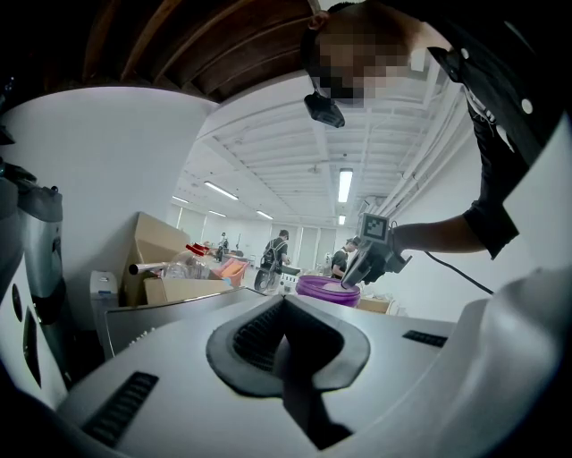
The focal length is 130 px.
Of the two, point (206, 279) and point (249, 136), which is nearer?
point (206, 279)

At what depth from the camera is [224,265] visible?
10.048 ft

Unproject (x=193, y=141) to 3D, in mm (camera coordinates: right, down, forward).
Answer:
(-898, -891, 1078)

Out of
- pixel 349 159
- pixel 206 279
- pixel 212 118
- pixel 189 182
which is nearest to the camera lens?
pixel 206 279

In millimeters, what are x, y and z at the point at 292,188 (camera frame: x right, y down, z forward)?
(260, -1041, 3302)

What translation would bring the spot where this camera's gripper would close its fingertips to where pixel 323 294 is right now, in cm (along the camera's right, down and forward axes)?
(7.6, 8.1, 14.7)

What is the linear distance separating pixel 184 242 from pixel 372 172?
2.890 m

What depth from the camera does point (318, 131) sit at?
1.280 meters

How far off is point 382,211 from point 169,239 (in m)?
3.801

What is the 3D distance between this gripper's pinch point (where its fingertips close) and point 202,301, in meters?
0.445

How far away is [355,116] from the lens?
1137 mm

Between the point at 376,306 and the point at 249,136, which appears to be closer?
the point at 249,136

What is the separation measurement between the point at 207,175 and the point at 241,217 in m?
2.114

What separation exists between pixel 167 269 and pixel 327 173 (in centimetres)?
229.9

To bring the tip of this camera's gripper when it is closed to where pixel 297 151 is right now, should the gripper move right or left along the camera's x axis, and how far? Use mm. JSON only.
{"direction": "right", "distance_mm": 229}

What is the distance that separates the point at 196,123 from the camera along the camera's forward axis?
3.391 feet

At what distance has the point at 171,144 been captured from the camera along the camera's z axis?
87.3 centimetres

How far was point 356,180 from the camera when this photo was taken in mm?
2228

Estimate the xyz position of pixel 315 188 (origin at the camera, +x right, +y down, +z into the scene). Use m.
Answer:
(0.777, -0.984, 3.081)

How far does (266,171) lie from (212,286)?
2563 mm

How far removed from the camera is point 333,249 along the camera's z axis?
14.927 feet

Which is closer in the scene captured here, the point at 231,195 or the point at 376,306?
the point at 376,306

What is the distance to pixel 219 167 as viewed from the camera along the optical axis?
105.42 inches

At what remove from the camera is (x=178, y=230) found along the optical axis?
1083 mm

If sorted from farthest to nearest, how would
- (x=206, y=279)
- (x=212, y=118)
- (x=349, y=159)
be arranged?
(x=349, y=159) > (x=212, y=118) > (x=206, y=279)

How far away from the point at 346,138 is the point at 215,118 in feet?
5.337

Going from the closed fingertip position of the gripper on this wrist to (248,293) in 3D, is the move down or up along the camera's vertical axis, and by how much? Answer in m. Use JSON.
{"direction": "down", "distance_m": 0.239}
